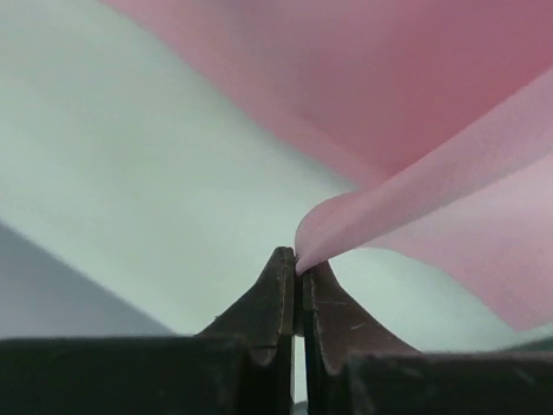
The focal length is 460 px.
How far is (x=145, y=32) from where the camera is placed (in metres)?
0.185

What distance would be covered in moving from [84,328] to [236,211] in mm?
220

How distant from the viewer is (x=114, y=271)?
332 millimetres

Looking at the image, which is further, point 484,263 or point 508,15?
point 484,263

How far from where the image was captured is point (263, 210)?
9.26 inches

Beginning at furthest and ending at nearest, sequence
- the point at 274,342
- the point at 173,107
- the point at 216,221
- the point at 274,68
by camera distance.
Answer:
1. the point at 216,221
2. the point at 173,107
3. the point at 274,68
4. the point at 274,342

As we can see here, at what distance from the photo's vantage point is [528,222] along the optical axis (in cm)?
18.5

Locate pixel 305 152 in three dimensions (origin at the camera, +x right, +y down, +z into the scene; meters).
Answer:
(0.013, -0.024, 0.200)

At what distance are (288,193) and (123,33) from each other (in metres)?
0.099

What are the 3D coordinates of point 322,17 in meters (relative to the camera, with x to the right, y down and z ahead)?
(0.016, -0.065, 0.156)

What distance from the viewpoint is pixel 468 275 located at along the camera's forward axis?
0.717ft

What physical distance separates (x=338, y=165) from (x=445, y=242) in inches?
2.41

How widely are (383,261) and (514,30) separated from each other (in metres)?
0.126

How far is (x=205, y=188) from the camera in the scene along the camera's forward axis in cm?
23.8

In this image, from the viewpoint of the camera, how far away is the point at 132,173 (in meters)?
0.249

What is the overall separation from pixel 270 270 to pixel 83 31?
0.461ft

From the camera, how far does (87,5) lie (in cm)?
18.4

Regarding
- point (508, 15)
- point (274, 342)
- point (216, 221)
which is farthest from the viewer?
point (216, 221)

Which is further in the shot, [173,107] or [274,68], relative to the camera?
[173,107]

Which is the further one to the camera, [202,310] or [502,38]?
[202,310]

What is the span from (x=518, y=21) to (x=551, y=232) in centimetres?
9.2

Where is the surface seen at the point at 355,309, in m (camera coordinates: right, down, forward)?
(0.016, 0.021, 0.093)

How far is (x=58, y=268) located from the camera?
0.355 metres
